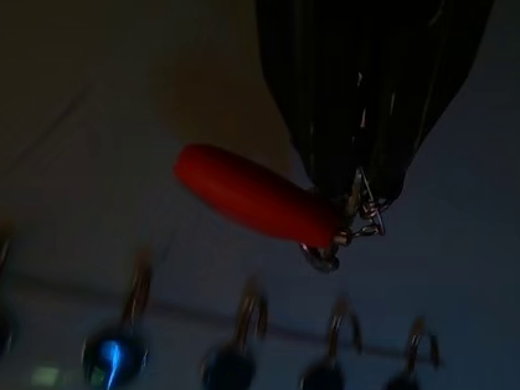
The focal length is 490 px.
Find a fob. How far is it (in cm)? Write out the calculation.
Location: (253, 195)
Endpoints: (178, 158), (334, 236)
Apparent size = sqrt((334 - 178)^2 + (236 - 158)^2) = 174 px
Physical size: about 4.3 cm
Depth = focal length * physical size / apparent size = 490 * 4.3 / 174 = 12.1 cm
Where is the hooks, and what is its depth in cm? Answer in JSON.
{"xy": [231, 357], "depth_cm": 16.8}
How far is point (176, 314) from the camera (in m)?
0.161
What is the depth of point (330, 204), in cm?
10.7
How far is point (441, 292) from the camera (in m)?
0.204
